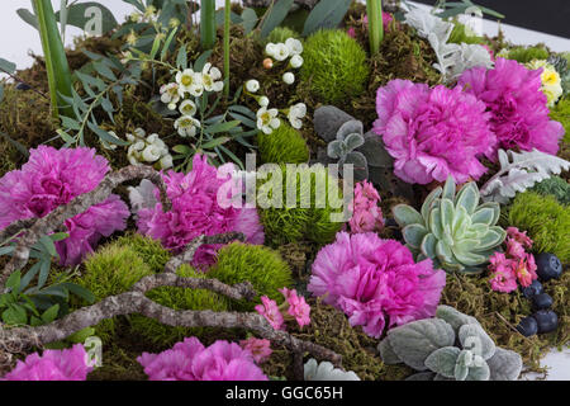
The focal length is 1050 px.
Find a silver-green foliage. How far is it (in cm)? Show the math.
Location: (449, 349)
Endpoints: (384, 339), (521, 362)
Span in pixels = √((521 - 384)² + (362 - 339)²) = 139 px
Physical span ≈ 6.9 cm
Depth = focal length · physical span / span in pixels = 1050 · 6.9 / 139 = 52.1 cm
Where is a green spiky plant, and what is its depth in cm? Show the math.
Location: (452, 229)
Endpoints: (394, 217), (506, 236)
Span in pixels = √((506 - 394)² + (236 - 217)²) = 114 px
Physical span ≈ 6.2 cm
Depth = focal length · physical span / span in pixels = 1050 · 6.2 / 114 = 57.1 cm
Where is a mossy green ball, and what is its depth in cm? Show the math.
Location: (252, 272)
Endpoints: (217, 261), (290, 283)
Span in pixels = √((290 - 217)² + (283 - 261)²) = 76 px
Physical span ≈ 3.9 cm
Depth = focal length · physical span / span in pixels = 1050 · 3.9 / 76 = 53.9 cm
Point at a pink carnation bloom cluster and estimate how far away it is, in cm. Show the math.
Location: (375, 282)
Endpoints: (313, 264), (438, 300)
Span in pixels = √((438 - 313)² + (300 - 264)²) = 130 px
Physical span ≈ 6.7 cm
Depth = focal length · physical span / span in pixels = 1050 · 6.7 / 130 = 54.1 cm
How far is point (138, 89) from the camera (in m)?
0.64
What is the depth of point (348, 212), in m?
0.58
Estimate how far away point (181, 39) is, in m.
0.65
